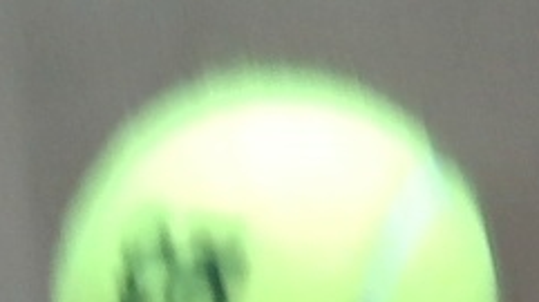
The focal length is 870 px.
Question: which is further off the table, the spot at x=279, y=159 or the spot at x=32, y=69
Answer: the spot at x=279, y=159

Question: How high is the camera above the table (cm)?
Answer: about 16.5 centimeters

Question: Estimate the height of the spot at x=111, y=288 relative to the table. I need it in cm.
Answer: about 5.4 centimeters

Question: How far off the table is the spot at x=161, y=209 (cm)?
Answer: about 5.3 centimeters

